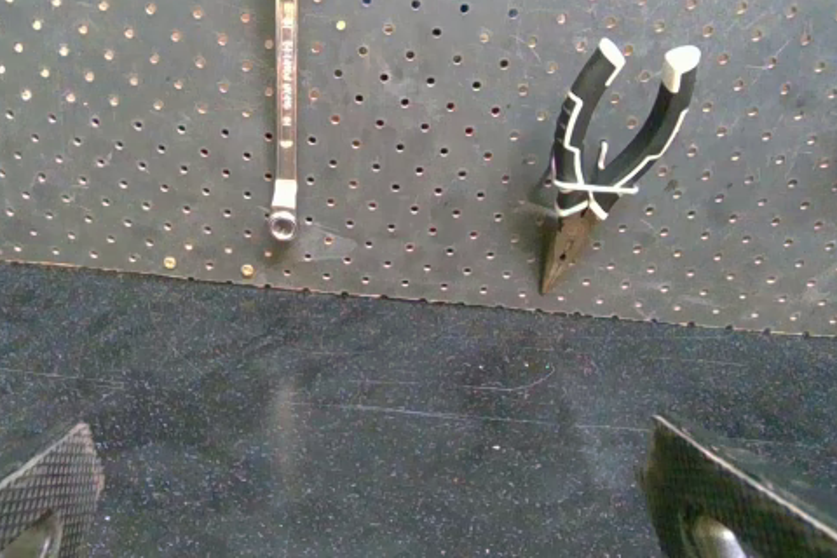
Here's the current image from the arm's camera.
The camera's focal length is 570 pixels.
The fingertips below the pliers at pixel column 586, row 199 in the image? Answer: yes
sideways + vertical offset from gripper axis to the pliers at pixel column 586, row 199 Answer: right 11.2 centimetres; down 4.1 centimetres
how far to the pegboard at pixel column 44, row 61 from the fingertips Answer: about 32.2 centimetres
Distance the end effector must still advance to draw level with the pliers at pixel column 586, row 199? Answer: about 22.4 centimetres
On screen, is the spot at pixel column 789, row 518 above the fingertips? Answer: no
